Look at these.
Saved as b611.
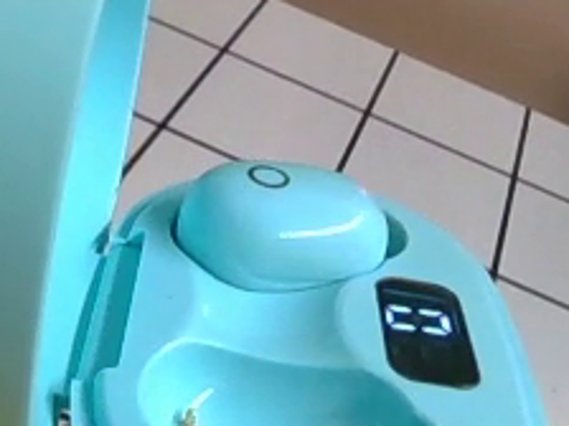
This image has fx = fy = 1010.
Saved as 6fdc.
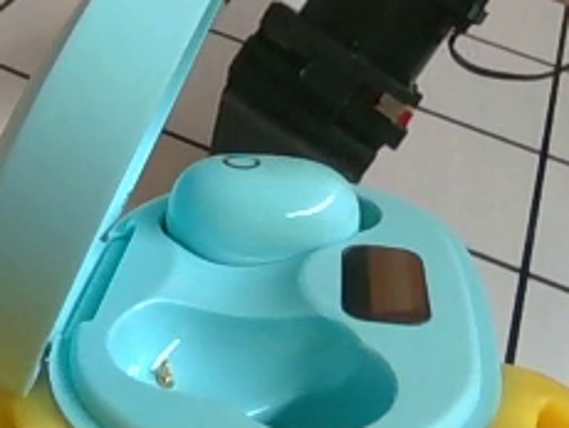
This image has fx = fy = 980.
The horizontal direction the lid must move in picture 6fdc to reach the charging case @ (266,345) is right.
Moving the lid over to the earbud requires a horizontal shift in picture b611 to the right.
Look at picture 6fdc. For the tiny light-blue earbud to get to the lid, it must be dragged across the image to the left.
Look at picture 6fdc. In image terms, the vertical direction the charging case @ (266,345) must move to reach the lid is up.
